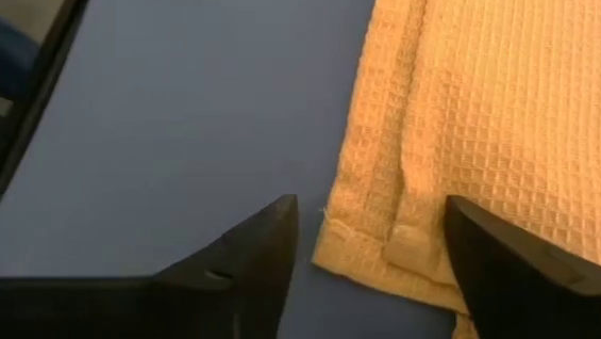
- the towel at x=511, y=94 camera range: 11 centimetres
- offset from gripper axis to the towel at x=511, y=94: right by 5 centimetres, up by 3 centimetres
